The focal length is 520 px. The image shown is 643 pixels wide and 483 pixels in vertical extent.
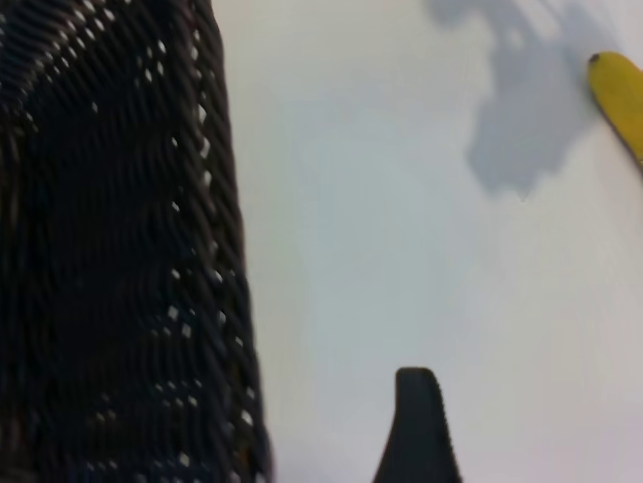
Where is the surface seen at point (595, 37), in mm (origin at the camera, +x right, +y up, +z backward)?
(206, 146, -403)

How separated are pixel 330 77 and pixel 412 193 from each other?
68mm

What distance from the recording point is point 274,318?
19.9cm

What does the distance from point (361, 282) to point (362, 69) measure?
103 mm

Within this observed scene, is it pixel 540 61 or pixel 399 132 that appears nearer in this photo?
pixel 399 132

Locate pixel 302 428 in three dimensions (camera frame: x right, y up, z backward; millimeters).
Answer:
(-9, -75, -197)

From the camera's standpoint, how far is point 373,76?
0.836 ft

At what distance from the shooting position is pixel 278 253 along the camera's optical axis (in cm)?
20.5

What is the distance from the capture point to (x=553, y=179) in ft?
1.088

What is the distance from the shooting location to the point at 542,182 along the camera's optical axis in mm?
324

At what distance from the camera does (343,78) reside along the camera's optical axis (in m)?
0.243

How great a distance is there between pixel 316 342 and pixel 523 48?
0.248 m

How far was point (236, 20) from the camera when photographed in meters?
0.216

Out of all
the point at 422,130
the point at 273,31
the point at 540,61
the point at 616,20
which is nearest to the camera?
the point at 273,31

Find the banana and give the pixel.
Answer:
[618, 96]

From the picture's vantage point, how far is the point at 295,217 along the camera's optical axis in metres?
0.213

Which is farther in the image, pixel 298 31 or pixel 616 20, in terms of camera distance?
pixel 616 20

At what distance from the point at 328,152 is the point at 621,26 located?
0.344m
